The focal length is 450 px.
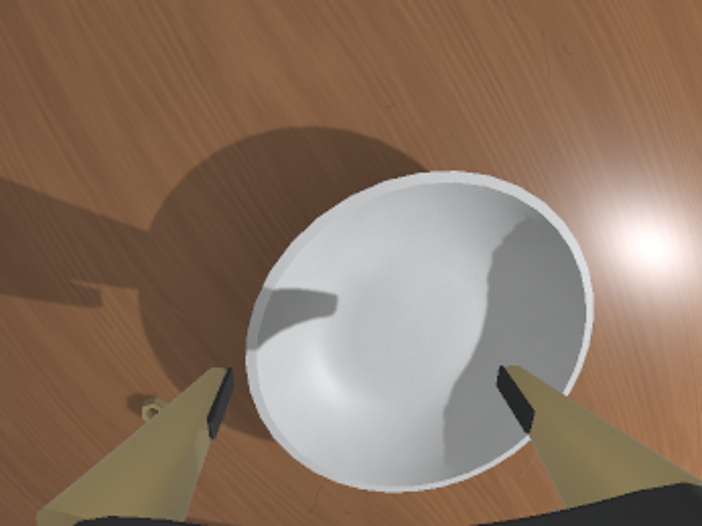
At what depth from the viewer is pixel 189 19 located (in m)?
0.118

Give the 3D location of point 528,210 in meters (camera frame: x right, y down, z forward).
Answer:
(0.051, -0.014, 0.123)

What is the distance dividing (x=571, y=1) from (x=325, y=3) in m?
0.088

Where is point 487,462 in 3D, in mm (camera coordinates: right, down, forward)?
(49, 72, 147)

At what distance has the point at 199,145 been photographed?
0.130 m

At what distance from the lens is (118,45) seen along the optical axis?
0.117 meters

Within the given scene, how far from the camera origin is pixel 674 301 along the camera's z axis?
0.171 m

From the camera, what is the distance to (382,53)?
12.8cm

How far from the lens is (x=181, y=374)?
0.152 meters

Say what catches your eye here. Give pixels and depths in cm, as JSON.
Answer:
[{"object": "nut", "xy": [151, 405], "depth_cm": 14.9}, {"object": "bowl", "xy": [416, 330], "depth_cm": 15.2}]

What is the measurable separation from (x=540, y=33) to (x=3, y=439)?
0.906ft

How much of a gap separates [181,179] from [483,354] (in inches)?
4.71

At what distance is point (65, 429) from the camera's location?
155mm

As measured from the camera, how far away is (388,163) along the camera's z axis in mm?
138
